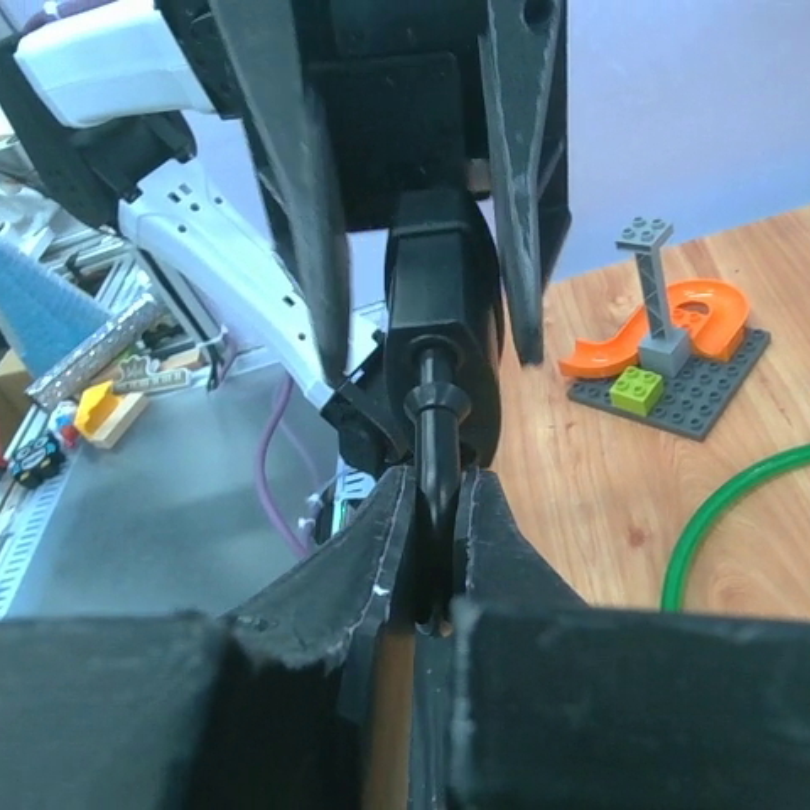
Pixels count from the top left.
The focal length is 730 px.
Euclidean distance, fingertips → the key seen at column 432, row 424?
16 mm
